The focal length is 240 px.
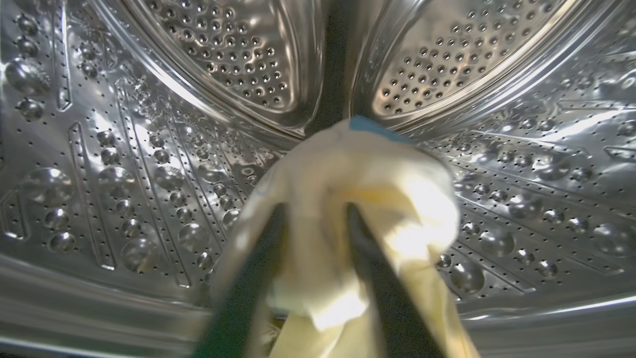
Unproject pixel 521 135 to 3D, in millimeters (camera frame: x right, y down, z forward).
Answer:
(172, -33, 194)

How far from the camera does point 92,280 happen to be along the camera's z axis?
0.106 metres

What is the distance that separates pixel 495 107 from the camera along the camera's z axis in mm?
221

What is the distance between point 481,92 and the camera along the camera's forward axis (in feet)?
0.754

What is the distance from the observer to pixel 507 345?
0.095m

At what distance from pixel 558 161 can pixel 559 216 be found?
1.64 inches

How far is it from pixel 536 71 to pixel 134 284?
33.1 centimetres

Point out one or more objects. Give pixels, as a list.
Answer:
- pale yellow garment (387,169)

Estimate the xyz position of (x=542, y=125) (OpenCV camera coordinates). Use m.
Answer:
(0.184, -0.041, 0.185)

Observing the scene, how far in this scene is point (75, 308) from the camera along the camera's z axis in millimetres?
95

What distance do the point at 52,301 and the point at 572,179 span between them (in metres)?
0.295

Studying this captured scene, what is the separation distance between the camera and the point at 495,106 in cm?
22.1

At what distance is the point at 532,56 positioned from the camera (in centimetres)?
19.8

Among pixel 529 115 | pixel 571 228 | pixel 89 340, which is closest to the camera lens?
pixel 89 340

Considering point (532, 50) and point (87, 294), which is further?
point (532, 50)

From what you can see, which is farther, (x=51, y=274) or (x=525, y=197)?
(x=525, y=197)

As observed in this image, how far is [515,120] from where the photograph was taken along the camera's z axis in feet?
0.667
